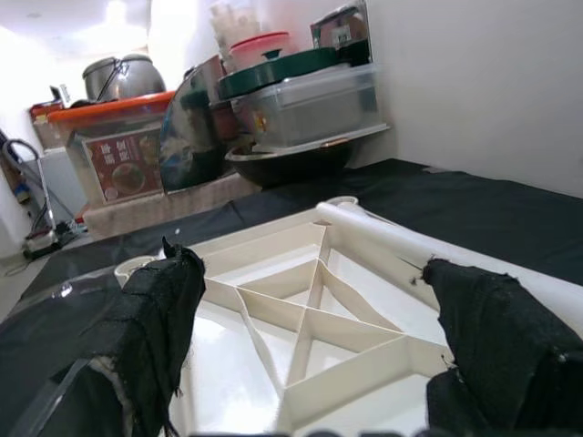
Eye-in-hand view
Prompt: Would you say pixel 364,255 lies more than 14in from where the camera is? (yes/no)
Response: yes

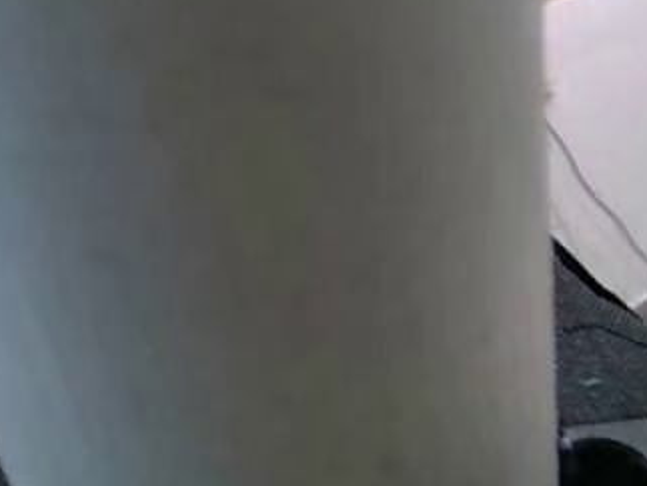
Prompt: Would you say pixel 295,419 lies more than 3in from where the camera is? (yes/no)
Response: no

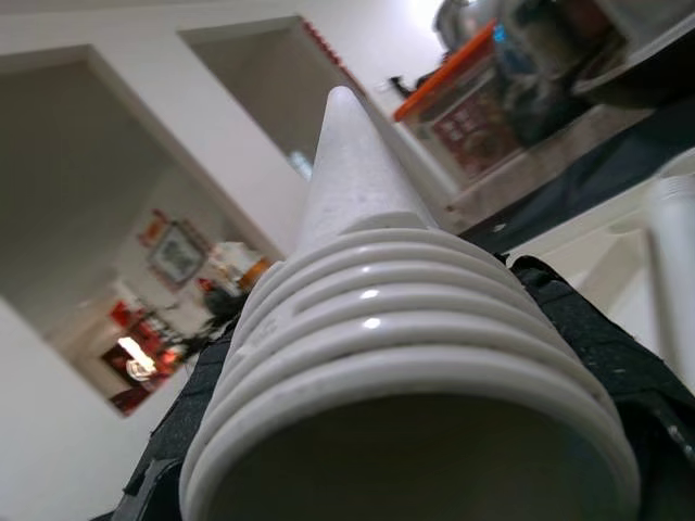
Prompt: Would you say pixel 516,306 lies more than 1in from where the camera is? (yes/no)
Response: yes

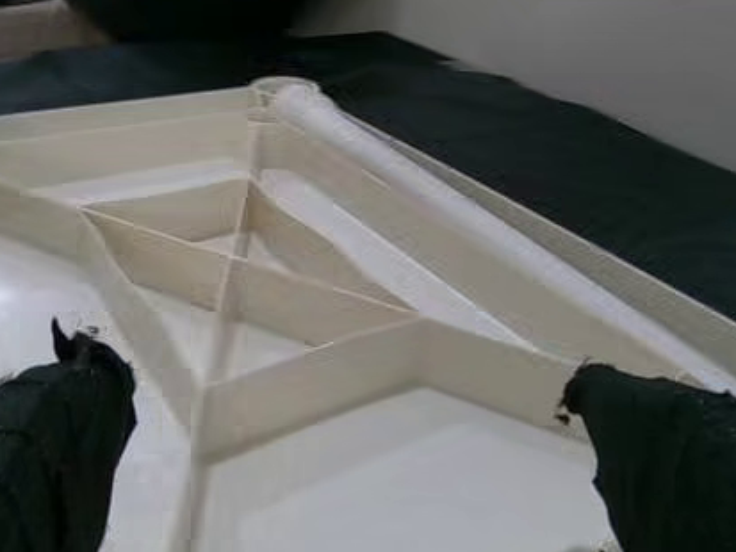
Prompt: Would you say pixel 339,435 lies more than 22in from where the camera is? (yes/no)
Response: no

